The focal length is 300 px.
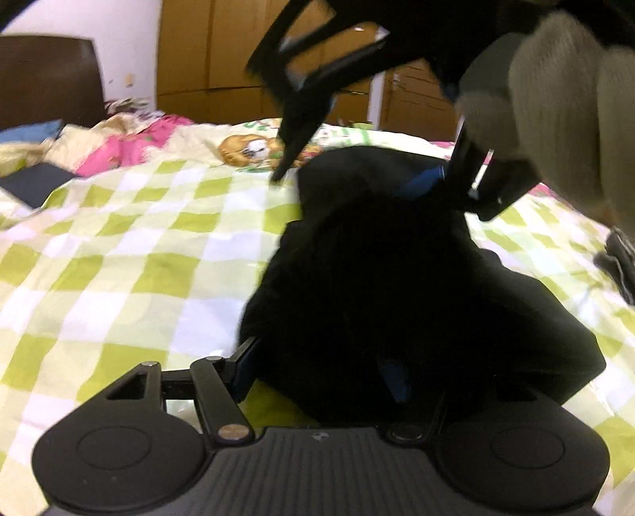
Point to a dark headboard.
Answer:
[47,75]

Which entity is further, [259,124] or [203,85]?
[203,85]

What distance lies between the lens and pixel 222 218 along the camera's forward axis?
34.3 centimetres

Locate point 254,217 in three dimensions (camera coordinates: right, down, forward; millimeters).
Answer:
(-77, -71, 345)

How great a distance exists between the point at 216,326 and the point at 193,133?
0.809 m

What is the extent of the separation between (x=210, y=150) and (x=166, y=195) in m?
0.363

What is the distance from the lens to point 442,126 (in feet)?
8.341

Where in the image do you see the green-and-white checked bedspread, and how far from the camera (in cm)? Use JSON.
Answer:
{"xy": [118, 258], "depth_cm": 25.2}

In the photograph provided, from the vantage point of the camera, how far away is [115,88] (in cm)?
115.1

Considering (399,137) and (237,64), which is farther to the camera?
(237,64)

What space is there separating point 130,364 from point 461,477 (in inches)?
7.63

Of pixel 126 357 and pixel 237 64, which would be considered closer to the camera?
pixel 126 357

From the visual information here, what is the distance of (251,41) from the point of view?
5.195 feet

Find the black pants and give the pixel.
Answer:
(397, 278)

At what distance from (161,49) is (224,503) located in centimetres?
254.4

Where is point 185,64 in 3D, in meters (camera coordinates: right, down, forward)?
(-0.983, -1.576, 1.594)

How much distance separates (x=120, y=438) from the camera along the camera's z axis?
0.159ft

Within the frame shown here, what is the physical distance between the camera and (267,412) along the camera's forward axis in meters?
0.148

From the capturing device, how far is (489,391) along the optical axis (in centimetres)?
7.4

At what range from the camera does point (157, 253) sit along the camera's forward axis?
0.264 m
